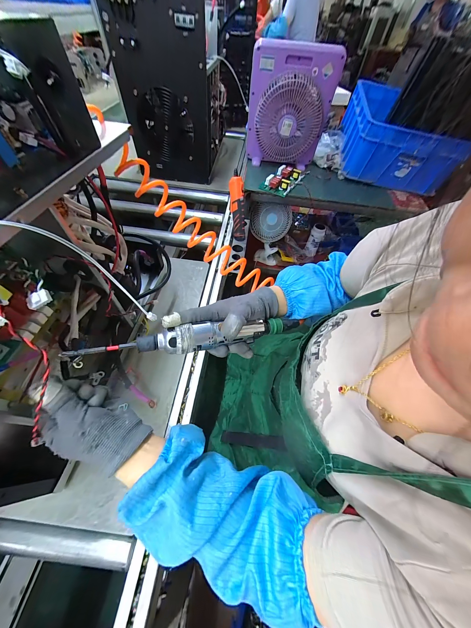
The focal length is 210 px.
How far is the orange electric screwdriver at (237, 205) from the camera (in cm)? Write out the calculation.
Edges: (235, 169), (239, 241)
Physical size across the line of sight ≈ 24.9 cm
Size in the image = sqrt((239 - 235)^2 + (241 - 169)^2) = 72 px
Depth = focal length * physical size / size in the image = 210 * 24.9 / 72 = 72.6 cm
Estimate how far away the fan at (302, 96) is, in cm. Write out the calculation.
Edges: (299, 41), (299, 169)
Physical size across the line of sight ≈ 50.9 cm
Size in the image = 169 - 41 = 128 px
Depth = focal length * physical size / size in the image = 210 * 50.9 / 128 = 83.5 cm
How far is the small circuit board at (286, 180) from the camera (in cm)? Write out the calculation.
Edges: (260, 188), (306, 172)
Physical size across the line of sight ≈ 20.5 cm
Size in the image = sqrt((306 - 260)^2 + (188 - 172)^2) = 49 px
Depth = focal length * physical size / size in the image = 210 * 20.5 / 49 = 87.9 cm
